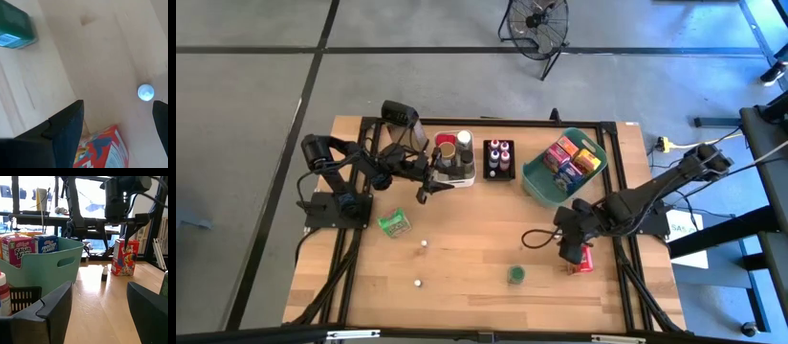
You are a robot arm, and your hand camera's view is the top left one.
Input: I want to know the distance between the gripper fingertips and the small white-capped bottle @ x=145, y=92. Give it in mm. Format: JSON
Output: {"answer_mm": 68}
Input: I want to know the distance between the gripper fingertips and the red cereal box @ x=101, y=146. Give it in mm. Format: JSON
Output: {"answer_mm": 67}
